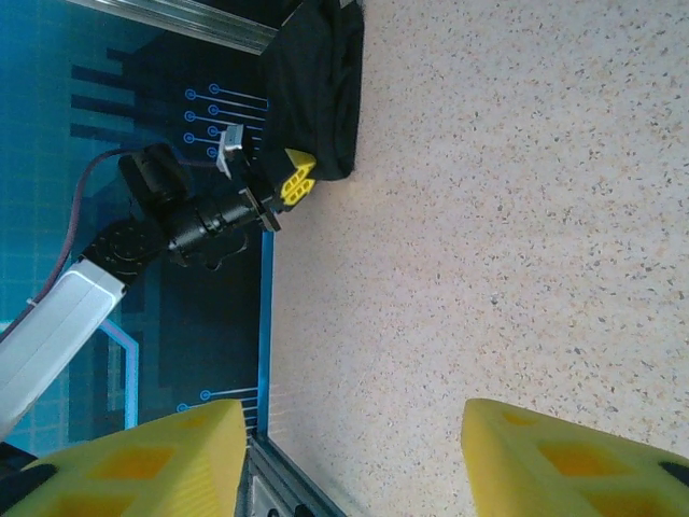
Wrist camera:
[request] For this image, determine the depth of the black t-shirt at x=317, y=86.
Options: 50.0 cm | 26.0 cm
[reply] 50.0 cm
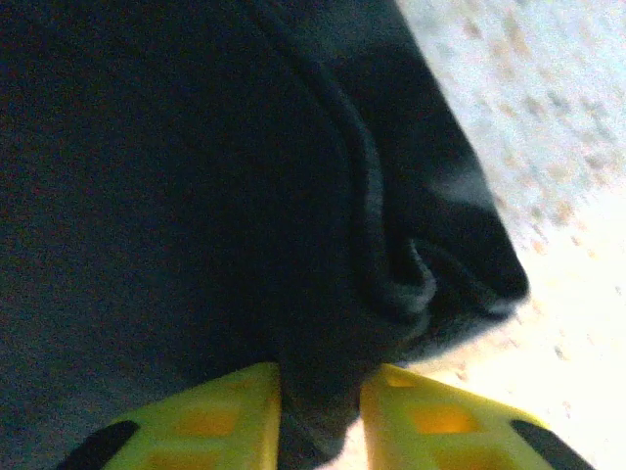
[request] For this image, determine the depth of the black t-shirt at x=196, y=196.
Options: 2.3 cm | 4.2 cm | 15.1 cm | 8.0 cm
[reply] 8.0 cm
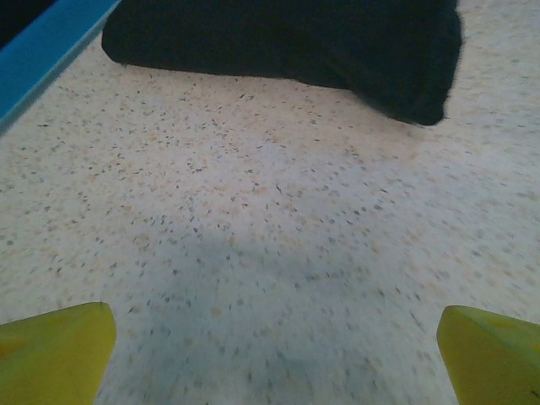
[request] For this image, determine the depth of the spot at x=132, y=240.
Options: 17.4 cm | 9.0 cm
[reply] 17.4 cm
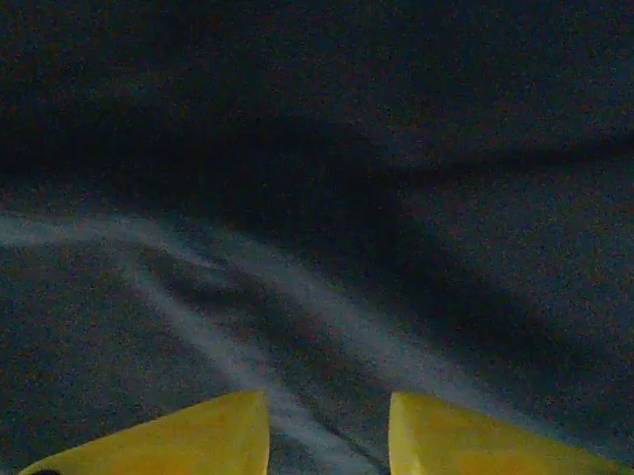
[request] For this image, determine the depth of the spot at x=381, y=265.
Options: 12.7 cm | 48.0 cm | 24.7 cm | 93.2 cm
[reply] 12.7 cm
